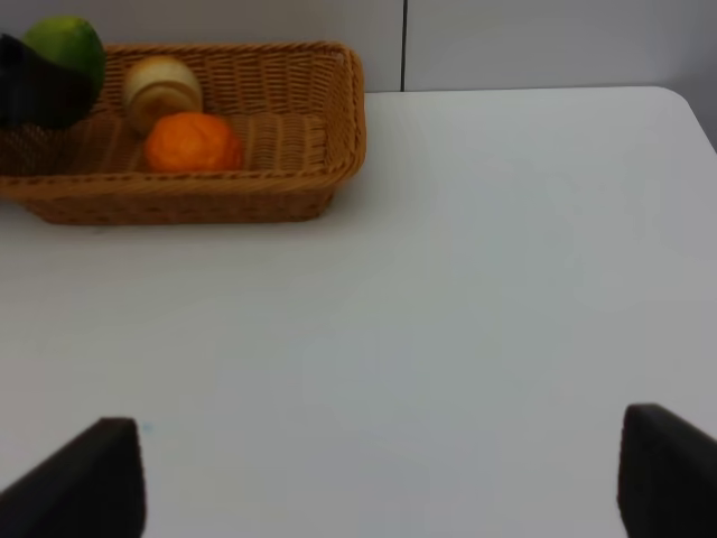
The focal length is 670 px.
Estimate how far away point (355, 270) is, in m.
0.51
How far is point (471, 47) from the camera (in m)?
0.63
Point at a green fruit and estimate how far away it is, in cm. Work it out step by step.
Position in the image: (65, 44)
Edge pixels: (60, 65), (89, 23)
Apparent size = √((89 - 60)² + (65 - 23)²) = 51 px
Actual size ≈ 4.0 cm
Distance = focal length × actual size / apparent size = 670 × 4.0 / 51 = 52.5 cm
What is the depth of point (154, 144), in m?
0.50
